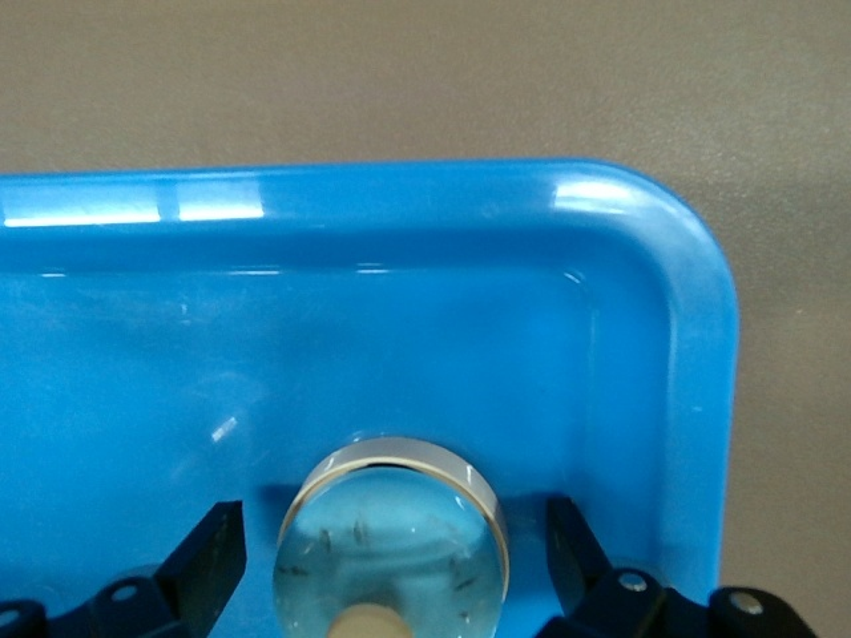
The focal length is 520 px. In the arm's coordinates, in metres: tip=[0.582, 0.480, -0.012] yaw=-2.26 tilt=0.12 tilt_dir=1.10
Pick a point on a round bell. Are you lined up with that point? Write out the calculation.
Round bell: at (391, 537)
Spot straight below the gripper: (394, 508)
Gap right in the picture ≈ 0.008 m
Gap up in the picture ≈ 0.017 m, after correcting for the viewing angle (in raw pixels, the point is below the landing spot)
Picture right, in the arm's axes = (cos(yaw), sin(yaw)) = (cos(-2.26), sin(-2.26)) = (-0.636, -0.772)
Picture up, in the arm's axes = (-sin(yaw), cos(yaw)) = (0.772, -0.636)
Move = gap right × picture right + gap up × picture up = 0.008 × (-0.636, -0.772) + 0.017 × (0.772, -0.636) = (0.008, -0.017) m
Target = tip + move = (0.582, 0.480) + (0.008, -0.017) = (0.590, 0.463) m
Distance to move = √(0.008² + (-0.017)²) = 0.019 m
Lined up (within 0.02 m)? 0.019 < 0.02, so yes
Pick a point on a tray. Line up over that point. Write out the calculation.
Tray: at (399, 331)
Spot straight below the gripper: (394, 508)
Gap right in the picture ≈ 0.006 m
Gap up in the picture ≈ 0.059 m
Picture right, in the arm's axes = (cos(yaw), sin(yaw)) = (cos(-2.26), sin(-2.26)) = (-0.636, -0.772)
Picture up, in the arm's axes = (-sin(yaw), cos(yaw)) = (0.772, -0.636)
Move = gap right × picture right + gap up × picture up = 0.006 × (-0.636, -0.772) + 0.059 × (0.772, -0.636) = (0.042, -0.042) m
Target = tip + move = (0.582, 0.480) + (0.042, -0.042) = (0.624, 0.438) m
Distance to move = √(0.042² + (-0.042)²) = 0.059 m
Lined up already (within 0.02 m)? 0.059 ≥ 0.02, so no
